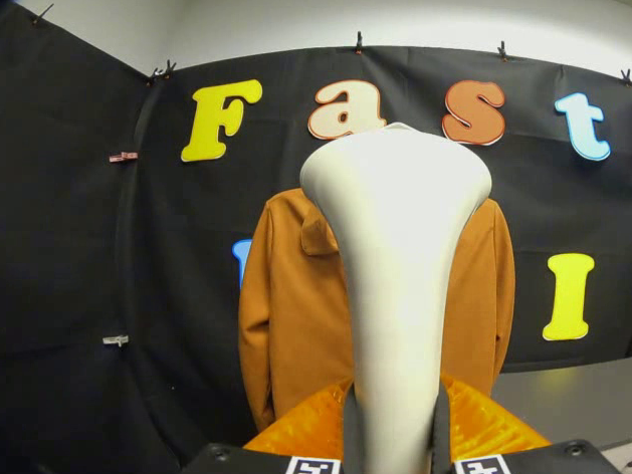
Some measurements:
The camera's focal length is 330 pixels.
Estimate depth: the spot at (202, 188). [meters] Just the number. 0.978
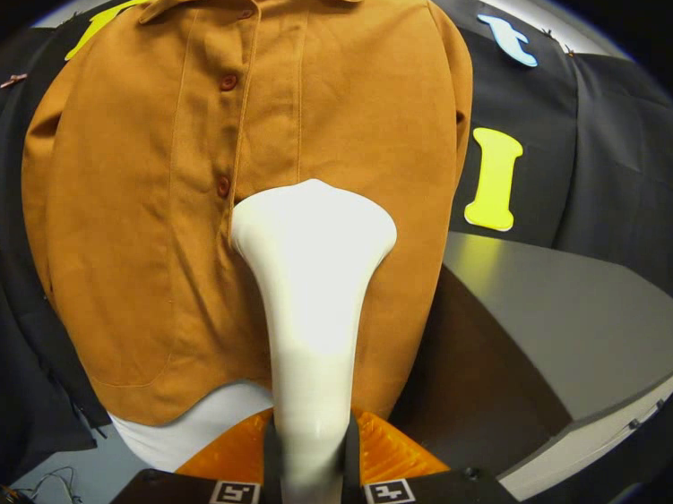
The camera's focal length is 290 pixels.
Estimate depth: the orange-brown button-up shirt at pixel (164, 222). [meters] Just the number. 0.197
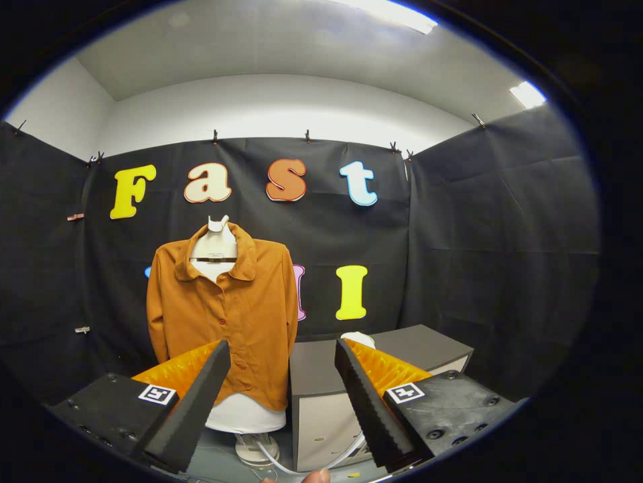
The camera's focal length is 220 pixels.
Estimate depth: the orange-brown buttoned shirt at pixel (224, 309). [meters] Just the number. 0.497
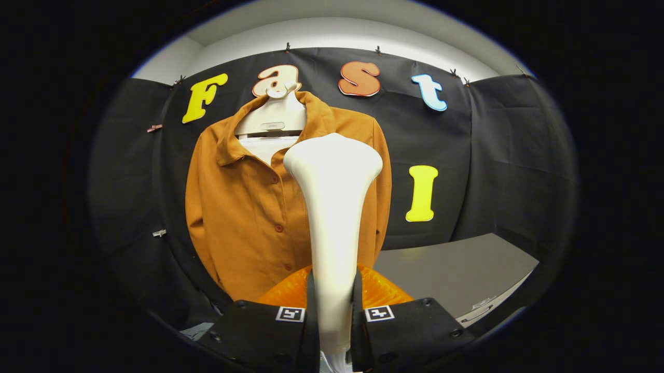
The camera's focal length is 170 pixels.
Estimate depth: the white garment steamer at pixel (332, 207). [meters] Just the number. 0.120
